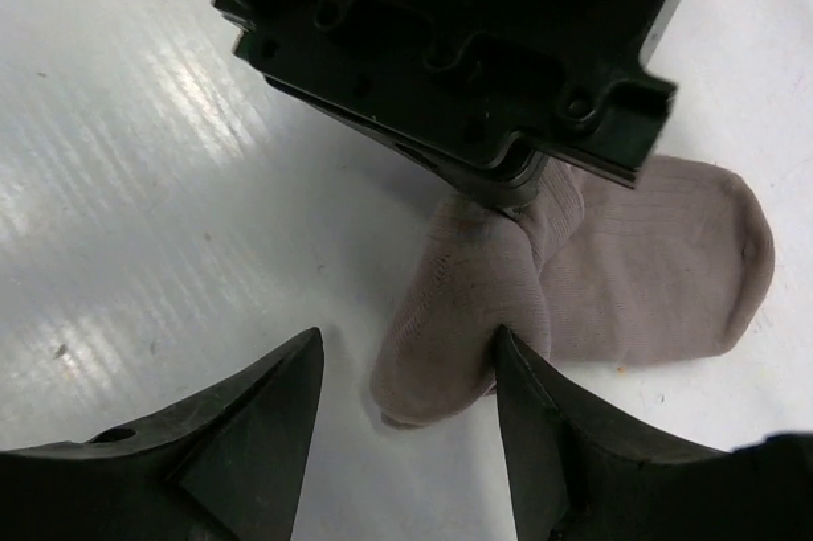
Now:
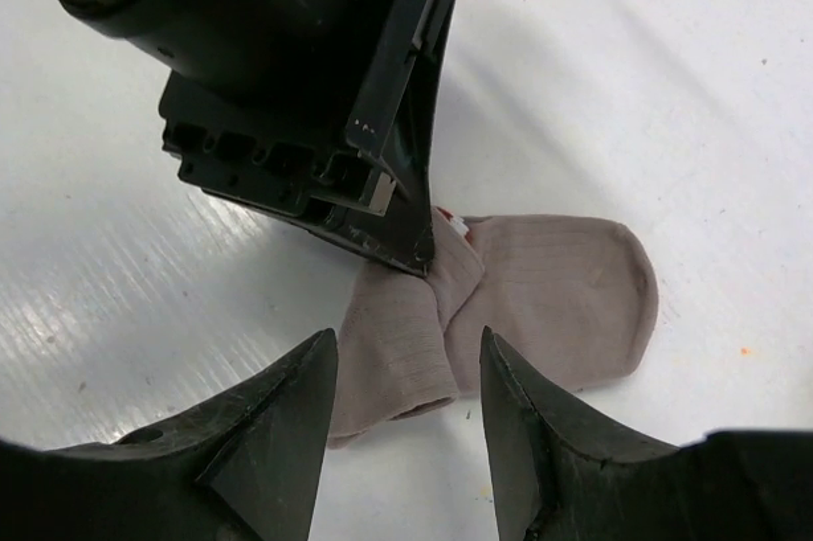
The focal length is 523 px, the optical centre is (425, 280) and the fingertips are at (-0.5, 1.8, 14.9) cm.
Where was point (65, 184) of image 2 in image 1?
[39, 55]
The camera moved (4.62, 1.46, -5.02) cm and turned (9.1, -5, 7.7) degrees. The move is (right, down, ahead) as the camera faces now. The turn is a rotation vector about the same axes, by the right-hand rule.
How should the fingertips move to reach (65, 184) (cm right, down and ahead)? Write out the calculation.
Match in image 1: (39, 55)
Lens distortion: small
With the camera's turn undone = (39, 55) rotated by (-9.1, 5, -7.7) degrees = (102, 202)
Disparity in x = 102 − 65 = 37 px
Pixels from centre = 102 − 425 = -323 px
Depth = (focal length × move right − pixels from centre × move ahead) ÷ disparity = (523 × 4.62 − (-323) × (-5.02)) ÷ 37 = (2416.26 − 1621.46) ÷ 37 = 794.8 ÷ 37 = 21.5 cm
Right of the camera ≈ -15.0 cm
Down from the camera ≈ -4.0 cm
Offset = (right, down, depth) − fingertips = (-15.0, -4.0, 21.5) − (-0.5, 1.8, 14.9) = (-14.5, -5.8, 6.6) cm
Would the fingertips close on that exact spot? no
